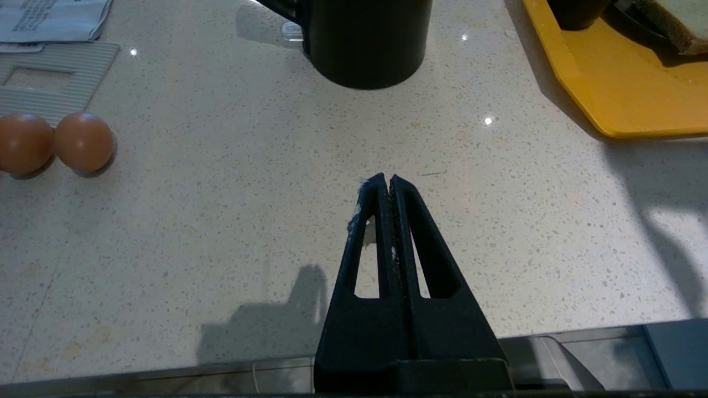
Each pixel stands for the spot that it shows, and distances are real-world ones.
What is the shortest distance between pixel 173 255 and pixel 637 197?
429mm

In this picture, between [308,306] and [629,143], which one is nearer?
[308,306]

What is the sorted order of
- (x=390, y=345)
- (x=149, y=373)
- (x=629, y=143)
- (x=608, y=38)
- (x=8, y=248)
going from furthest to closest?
(x=608, y=38)
(x=629, y=143)
(x=8, y=248)
(x=149, y=373)
(x=390, y=345)

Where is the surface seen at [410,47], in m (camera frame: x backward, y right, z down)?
(-0.357, 0.057, -0.156)

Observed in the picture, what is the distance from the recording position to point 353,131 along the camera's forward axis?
361 millimetres

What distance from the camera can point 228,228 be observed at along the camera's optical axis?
0.315m

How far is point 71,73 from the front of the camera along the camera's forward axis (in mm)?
392

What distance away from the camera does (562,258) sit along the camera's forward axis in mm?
305

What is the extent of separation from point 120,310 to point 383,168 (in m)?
0.255

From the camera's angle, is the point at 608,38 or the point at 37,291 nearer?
the point at 37,291

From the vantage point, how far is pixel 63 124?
0.318 meters

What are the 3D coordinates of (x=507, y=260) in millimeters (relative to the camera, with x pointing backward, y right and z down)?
(-304, 133, 50)

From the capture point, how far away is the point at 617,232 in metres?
0.316

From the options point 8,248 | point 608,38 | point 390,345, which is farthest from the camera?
point 608,38

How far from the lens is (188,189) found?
0.332 metres

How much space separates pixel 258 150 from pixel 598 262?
0.328 meters

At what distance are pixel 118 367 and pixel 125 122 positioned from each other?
0.238 meters

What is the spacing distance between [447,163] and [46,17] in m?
0.499

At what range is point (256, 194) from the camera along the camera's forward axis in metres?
0.330

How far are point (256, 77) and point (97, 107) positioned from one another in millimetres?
171

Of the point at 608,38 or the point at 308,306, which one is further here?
the point at 608,38

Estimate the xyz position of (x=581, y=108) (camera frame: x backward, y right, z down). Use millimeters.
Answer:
(-355, 231, -94)

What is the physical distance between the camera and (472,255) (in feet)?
1.004
